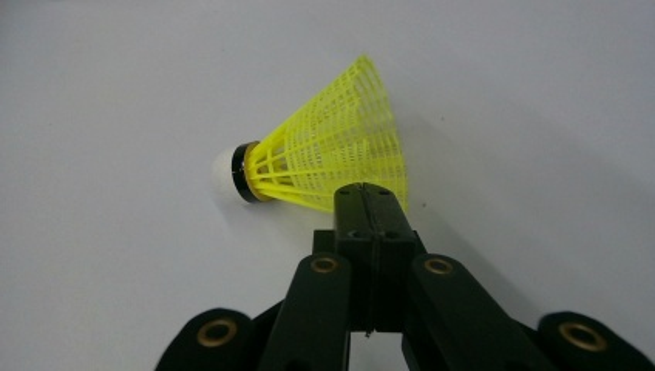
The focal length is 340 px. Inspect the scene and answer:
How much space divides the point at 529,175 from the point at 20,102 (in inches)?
11.82

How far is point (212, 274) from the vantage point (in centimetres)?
14.3

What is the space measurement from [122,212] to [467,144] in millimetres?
167

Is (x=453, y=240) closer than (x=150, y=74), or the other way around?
(x=453, y=240)

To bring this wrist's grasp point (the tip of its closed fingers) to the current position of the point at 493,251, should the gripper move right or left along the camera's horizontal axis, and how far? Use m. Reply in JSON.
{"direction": "right", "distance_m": 0.054}

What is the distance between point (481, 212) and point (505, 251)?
17mm

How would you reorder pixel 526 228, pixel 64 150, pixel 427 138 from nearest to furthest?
1. pixel 526 228
2. pixel 427 138
3. pixel 64 150

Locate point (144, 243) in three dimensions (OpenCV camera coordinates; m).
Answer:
(-0.086, 0.027, 0.157)

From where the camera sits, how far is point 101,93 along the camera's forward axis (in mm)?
209

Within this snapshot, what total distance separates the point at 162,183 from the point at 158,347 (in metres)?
0.08

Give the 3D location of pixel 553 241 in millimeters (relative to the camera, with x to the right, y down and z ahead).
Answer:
(83, 21, 123)

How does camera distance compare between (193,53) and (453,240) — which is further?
(193,53)

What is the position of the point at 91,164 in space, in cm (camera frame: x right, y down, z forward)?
(-13.0, -1.1, 18.5)

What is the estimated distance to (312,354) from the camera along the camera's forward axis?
4.8cm

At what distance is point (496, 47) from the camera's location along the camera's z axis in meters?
0.17

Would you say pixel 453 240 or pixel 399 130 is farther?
pixel 399 130

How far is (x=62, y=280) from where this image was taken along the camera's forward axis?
0.16 meters

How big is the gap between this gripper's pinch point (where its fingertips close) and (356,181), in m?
0.009

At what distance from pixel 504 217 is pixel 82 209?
200 millimetres

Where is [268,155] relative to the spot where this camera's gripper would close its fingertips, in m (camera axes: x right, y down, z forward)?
(-0.032, -0.018, 0.019)

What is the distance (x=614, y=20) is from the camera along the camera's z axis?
0.518 ft

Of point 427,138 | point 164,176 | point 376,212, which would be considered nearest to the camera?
point 376,212

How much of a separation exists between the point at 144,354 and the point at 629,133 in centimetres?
21.5

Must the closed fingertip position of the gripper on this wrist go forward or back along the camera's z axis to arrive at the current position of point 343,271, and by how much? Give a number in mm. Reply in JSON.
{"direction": "back", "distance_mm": 44}

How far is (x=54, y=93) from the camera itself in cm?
21.8

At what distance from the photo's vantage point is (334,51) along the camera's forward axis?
0.19m

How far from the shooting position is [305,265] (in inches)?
2.79
